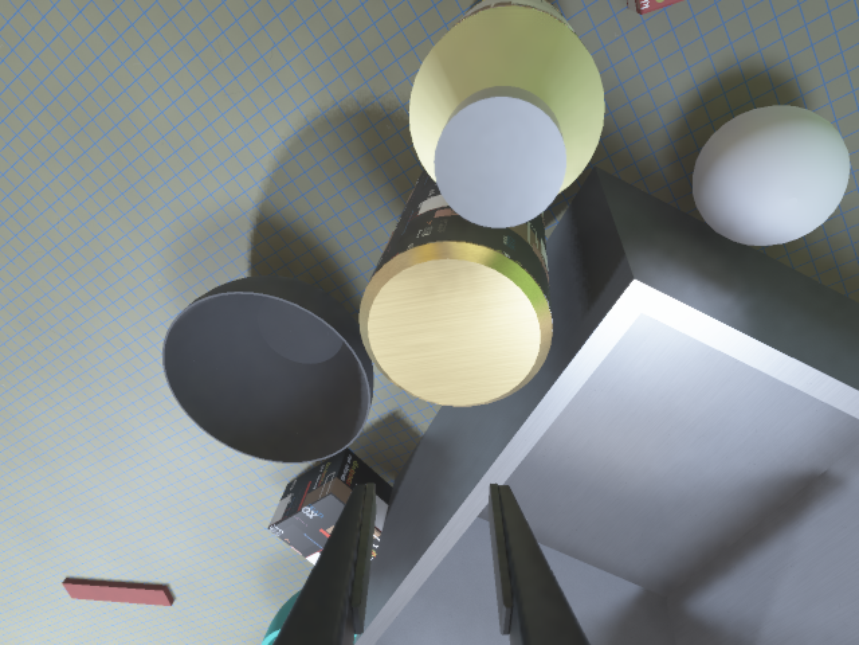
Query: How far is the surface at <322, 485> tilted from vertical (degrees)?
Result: 0
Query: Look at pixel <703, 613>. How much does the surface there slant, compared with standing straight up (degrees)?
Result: 0
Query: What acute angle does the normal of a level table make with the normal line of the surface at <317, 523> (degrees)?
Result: 0
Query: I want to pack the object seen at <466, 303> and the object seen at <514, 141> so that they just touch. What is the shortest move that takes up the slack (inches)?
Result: 0.3
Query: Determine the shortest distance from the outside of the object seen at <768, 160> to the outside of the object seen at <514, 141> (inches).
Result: 2.3
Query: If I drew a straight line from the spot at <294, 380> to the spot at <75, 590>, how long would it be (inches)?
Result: 14.4
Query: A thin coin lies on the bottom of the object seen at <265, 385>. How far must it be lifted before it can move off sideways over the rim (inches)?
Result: 2.2
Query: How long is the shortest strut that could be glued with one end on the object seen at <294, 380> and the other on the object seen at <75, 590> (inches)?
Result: 11.0
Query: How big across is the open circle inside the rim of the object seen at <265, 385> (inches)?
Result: 4.3
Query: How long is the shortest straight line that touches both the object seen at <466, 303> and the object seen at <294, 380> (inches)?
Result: 1.6
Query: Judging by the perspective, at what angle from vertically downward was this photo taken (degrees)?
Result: 33
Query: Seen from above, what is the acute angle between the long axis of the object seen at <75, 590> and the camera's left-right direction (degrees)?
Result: 5
